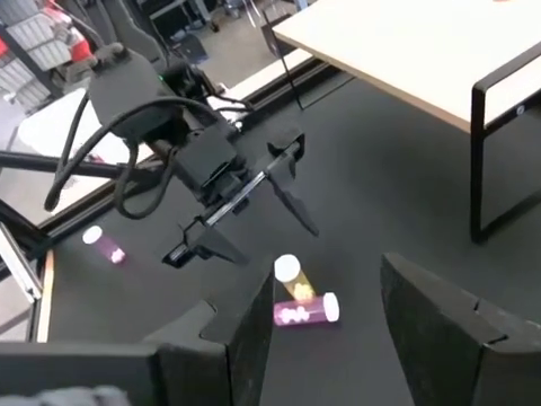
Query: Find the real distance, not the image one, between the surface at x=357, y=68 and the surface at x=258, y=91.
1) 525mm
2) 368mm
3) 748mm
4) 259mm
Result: 2
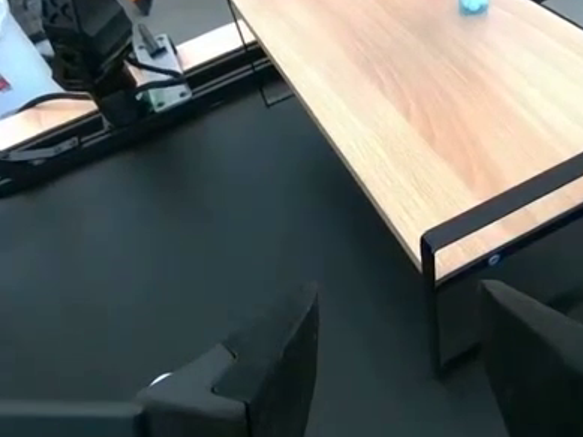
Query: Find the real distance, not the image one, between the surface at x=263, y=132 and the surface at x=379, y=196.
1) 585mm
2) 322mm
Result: 2
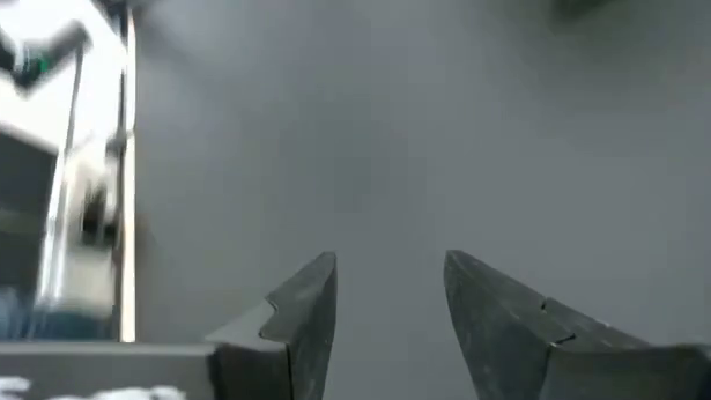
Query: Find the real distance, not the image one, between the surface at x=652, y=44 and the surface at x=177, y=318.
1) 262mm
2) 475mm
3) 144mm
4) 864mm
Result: 2
